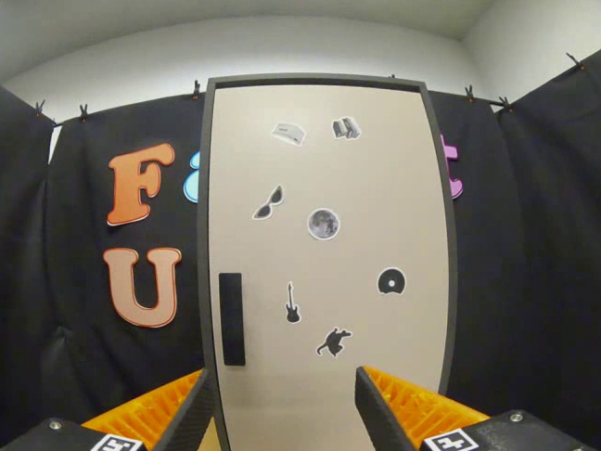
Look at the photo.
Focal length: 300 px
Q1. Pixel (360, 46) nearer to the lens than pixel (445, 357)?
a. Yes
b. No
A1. b.

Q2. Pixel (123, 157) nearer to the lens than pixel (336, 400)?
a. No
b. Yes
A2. a.

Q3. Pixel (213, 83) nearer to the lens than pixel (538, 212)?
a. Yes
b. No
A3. a.

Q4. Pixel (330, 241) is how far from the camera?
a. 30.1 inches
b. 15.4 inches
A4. b.

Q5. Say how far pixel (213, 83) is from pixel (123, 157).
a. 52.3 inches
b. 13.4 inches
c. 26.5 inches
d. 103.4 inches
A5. c.

